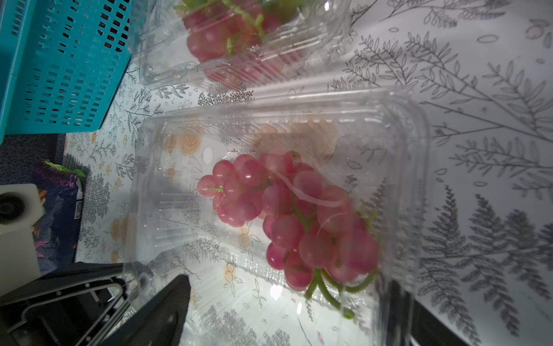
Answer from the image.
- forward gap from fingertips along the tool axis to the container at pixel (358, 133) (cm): 6.7
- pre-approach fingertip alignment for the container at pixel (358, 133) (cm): 5.3 right and 5.2 up
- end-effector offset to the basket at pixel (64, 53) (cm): 28.3 left, 10.7 up and 22.7 forward
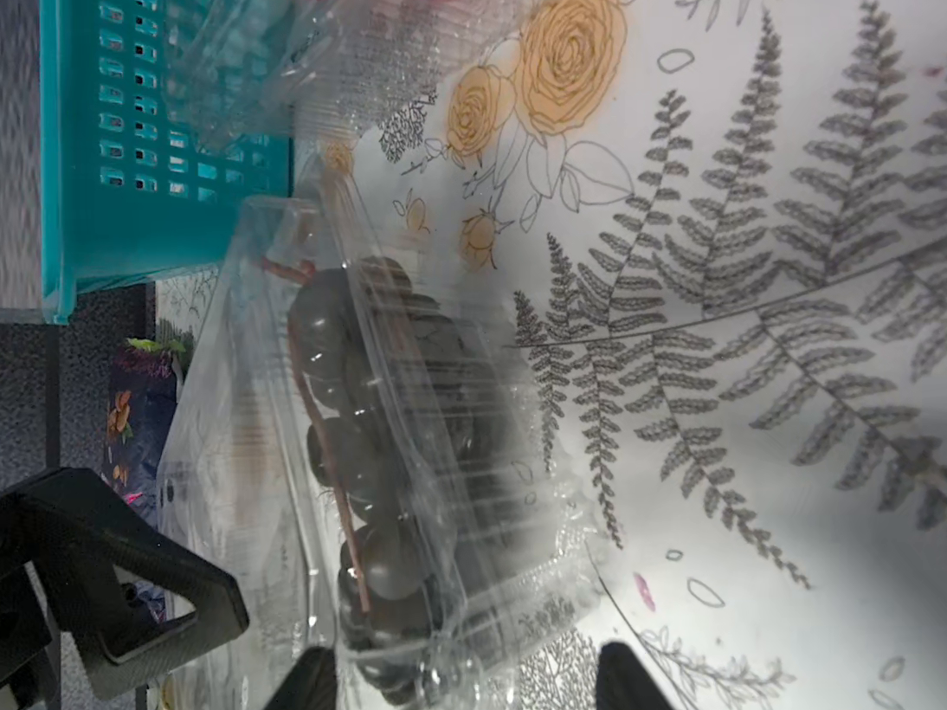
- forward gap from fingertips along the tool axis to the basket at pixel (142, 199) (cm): 19.3
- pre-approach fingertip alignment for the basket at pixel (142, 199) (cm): 14.1 left and 2.7 up
